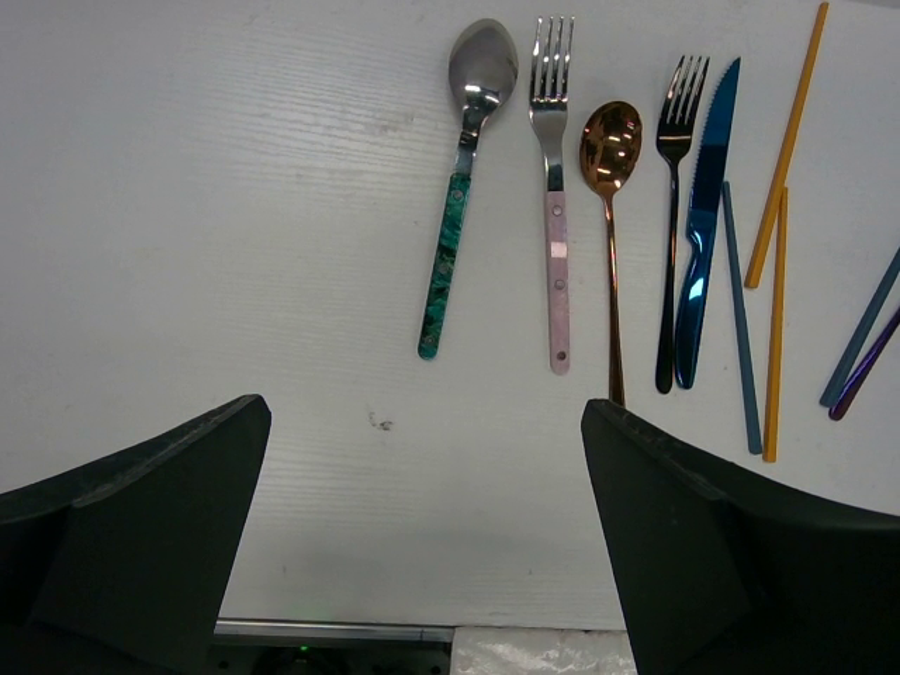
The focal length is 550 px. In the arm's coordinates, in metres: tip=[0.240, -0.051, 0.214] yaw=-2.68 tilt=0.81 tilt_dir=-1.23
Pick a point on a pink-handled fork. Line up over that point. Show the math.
Pink-handled fork: at (557, 210)
Spot straight below the gripper: (397, 349)
Gap right in the picture ≈ 0.100 m
Gap up in the picture ≈ 0.087 m
Picture right, in the arm's axes = (cos(yaw), sin(yaw)) = (cos(-2.68), sin(-2.68)) = (-0.895, -0.445)
Picture up, in the arm's axes = (-sin(yaw), cos(yaw)) = (0.445, -0.895)
Move = gap right × picture right + gap up × picture up = 0.100 × (-0.895, -0.445) + 0.087 × (0.445, -0.895) = (-0.051, -0.122) m
Goal = tip + move = (0.240, -0.051) + (-0.051, -0.122) = (0.189, -0.173) m
Length of the move = √((-0.051)² + (-0.122)²) = 0.132 m
Lined up already (within 0.02 m)? 0.132 ≥ 0.02, so no
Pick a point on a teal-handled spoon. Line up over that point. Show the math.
Teal-handled spoon: at (453, 239)
Spot straight below the gripper: (397, 349)
Gap right in the picture ≈ 0.033 m
Gap up in the picture ≈ 0.067 m
Picture right, in the arm's axes = (cos(yaw), sin(yaw)) = (cos(-2.68), sin(-2.68)) = (-0.895, -0.445)
Picture up, in the arm's axes = (-sin(yaw), cos(yaw)) = (0.445, -0.895)
Move = gap right × picture right + gap up × picture up = 0.033 × (-0.895, -0.445) + 0.067 × (0.445, -0.895) = (0.000, -0.075) m
Goal = tip + move = (0.240, -0.051) + (0.000, -0.075) = (0.240, -0.126) m
Length of the move = √(0.000² + (-0.075)²) = 0.075 m
Lined up already (within 0.02 m)? 0.075 ≥ 0.02, so no
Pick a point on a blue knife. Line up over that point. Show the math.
Blue knife: at (706, 225)
Spot straight below the gripper: (397, 349)
Gap right in the picture ≈ 0.202 m
Gap up in the picture ≈ 0.080 m
Picture right, in the arm's axes = (cos(yaw), sin(yaw)) = (cos(-2.68), sin(-2.68)) = (-0.895, -0.445)
Picture up, in the arm's axes = (-sin(yaw), cos(yaw)) = (0.445, -0.895)
Move = gap right × picture right + gap up × picture up = 0.202 × (-0.895, -0.445) + 0.080 × (0.445, -0.895) = (-0.145, -0.161) m
Goal = tip + move = (0.240, -0.051) + (-0.145, -0.161) = (0.095, -0.212) m
Length of the move = √((-0.145)² + (-0.161)²) = 0.217 m
Lined up already (within 0.02 m)? 0.217 ≥ 0.02, so no
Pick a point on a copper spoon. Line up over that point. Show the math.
Copper spoon: at (611, 156)
Spot straight below the gripper: (397, 349)
Gap right in the picture ≈ 0.127 m
Gap up in the picture ≈ 0.117 m
Picture right, in the arm's axes = (cos(yaw), sin(yaw)) = (cos(-2.68), sin(-2.68)) = (-0.895, -0.445)
Picture up, in the arm's axes = (-sin(yaw), cos(yaw)) = (0.445, -0.895)
Move = gap right × picture right + gap up × picture up = 0.127 × (-0.895, -0.445) + 0.117 × (0.445, -0.895) = (-0.062, -0.161) m
Goal = tip + move = (0.240, -0.051) + (-0.062, -0.161) = (0.178, -0.212) m
Length of the move = √((-0.062)² + (-0.161)²) = 0.173 m
Lined up already (within 0.02 m)? 0.173 ≥ 0.02, so no
